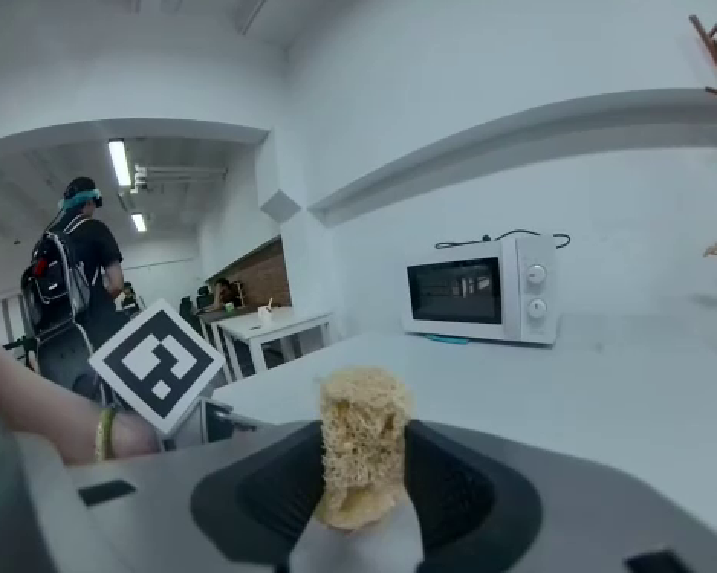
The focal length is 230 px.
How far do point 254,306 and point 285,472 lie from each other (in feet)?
9.89

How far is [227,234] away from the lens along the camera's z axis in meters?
3.35

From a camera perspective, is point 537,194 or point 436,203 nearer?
point 537,194

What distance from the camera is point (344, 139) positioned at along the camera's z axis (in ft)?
4.15

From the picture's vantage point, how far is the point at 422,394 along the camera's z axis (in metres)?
0.37

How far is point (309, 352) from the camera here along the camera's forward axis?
183.0cm

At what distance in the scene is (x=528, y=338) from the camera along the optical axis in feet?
1.48

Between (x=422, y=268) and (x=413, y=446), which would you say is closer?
(x=413, y=446)

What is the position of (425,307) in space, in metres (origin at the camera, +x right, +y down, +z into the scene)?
(0.195, 0.061, 0.652)

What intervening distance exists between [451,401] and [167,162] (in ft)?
15.19

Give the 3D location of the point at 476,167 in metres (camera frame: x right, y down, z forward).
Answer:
(0.515, -0.537, 0.911)

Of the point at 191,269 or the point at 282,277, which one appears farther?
the point at 191,269

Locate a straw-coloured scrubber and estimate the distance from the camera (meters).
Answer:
(361, 439), 0.091 meters

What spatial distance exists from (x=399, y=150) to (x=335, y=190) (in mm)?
492

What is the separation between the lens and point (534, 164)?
0.73 meters

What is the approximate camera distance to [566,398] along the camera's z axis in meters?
0.26

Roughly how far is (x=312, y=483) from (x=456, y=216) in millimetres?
1131

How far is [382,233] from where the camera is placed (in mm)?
1352
